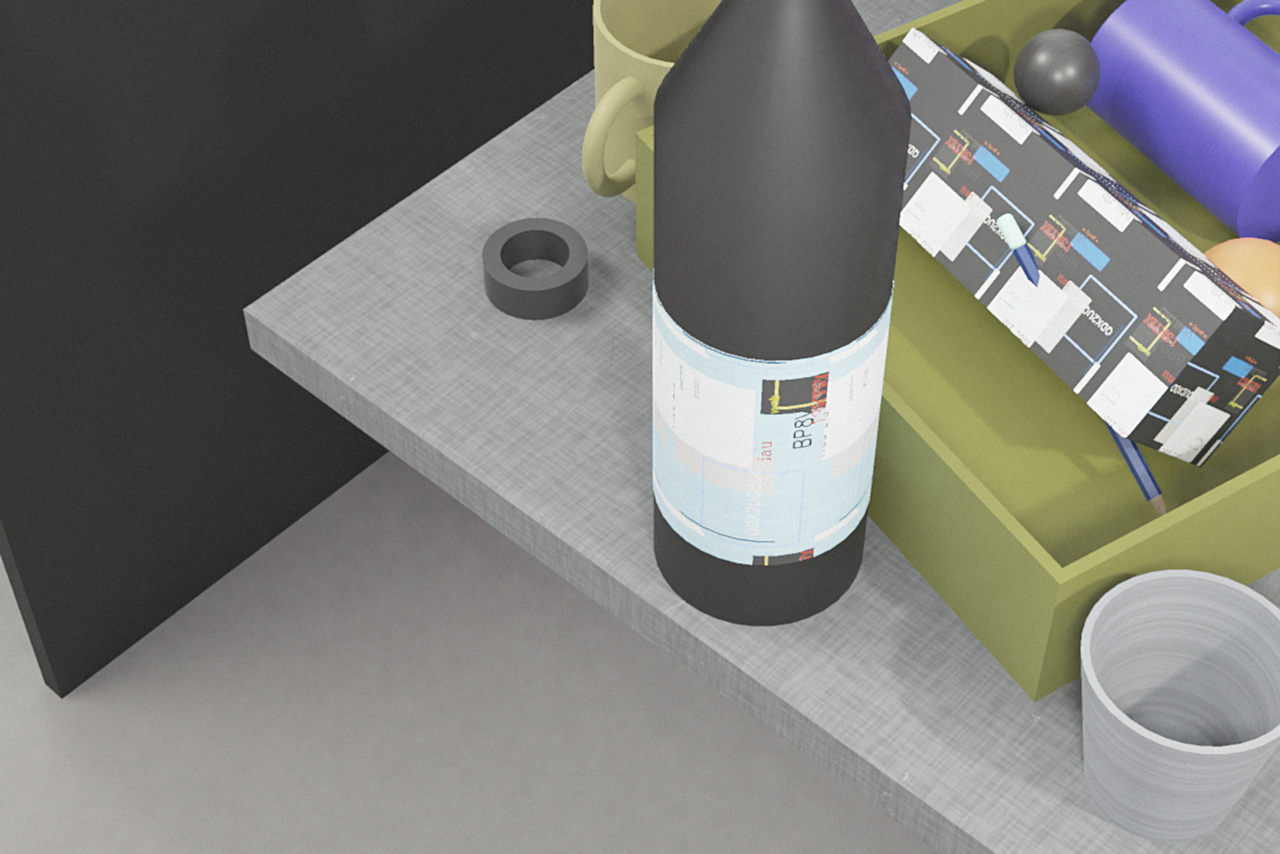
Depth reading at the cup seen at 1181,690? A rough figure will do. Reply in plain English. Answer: The distance from the camera to the cup seen at 1181,690 is 851 millimeters.
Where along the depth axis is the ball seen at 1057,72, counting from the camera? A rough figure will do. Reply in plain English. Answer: From the lens, the ball seen at 1057,72 is about 1007 millimeters away.
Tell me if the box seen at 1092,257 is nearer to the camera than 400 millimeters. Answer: No
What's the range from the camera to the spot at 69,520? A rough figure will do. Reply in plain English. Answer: The distance from the camera to the spot at 69,520 is 1511 millimeters.
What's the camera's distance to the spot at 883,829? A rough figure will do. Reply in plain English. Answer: The depth at the spot at 883,829 is 1532 millimeters.
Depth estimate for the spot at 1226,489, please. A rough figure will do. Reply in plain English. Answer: From the lens, the spot at 1226,489 is about 847 millimeters away.
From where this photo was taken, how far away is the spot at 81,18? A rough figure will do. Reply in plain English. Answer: The estimated depth of the spot at 81,18 from the camera is 1287 millimeters.
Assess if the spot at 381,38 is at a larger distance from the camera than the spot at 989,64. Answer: Yes
